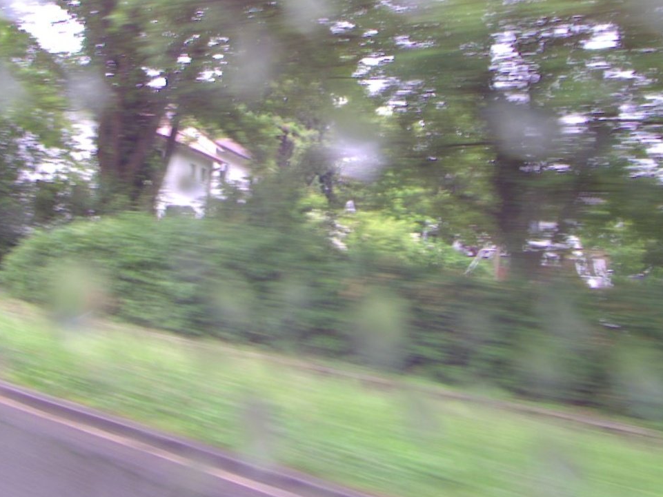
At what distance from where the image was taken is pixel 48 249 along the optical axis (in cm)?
1228

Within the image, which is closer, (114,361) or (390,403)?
(390,403)

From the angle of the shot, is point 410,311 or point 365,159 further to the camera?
point 365,159

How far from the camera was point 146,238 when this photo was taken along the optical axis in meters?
11.2

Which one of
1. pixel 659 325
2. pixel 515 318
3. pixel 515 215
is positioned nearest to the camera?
pixel 659 325

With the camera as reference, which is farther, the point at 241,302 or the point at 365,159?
the point at 365,159

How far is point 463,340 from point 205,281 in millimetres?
4153

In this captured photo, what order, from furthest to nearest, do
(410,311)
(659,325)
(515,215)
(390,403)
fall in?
(515,215) → (410,311) → (659,325) → (390,403)

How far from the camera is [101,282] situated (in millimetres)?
11787

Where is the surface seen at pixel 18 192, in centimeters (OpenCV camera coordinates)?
(-995, -170, 2132)

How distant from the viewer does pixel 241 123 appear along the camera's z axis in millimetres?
18940

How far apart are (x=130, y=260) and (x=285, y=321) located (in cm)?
291

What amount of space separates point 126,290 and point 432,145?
6.15 meters

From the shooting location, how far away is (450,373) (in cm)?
913

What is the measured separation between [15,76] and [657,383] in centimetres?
1264

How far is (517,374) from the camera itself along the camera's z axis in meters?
8.83

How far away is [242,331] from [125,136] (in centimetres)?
905

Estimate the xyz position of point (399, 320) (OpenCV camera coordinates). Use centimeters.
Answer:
(94, 97, 947)

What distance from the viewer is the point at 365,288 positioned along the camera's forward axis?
9262mm

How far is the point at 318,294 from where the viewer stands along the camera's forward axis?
985 centimetres

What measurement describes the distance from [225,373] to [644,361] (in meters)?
5.00

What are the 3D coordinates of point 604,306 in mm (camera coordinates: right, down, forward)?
(3220, 669, 8193)

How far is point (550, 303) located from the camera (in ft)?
30.0
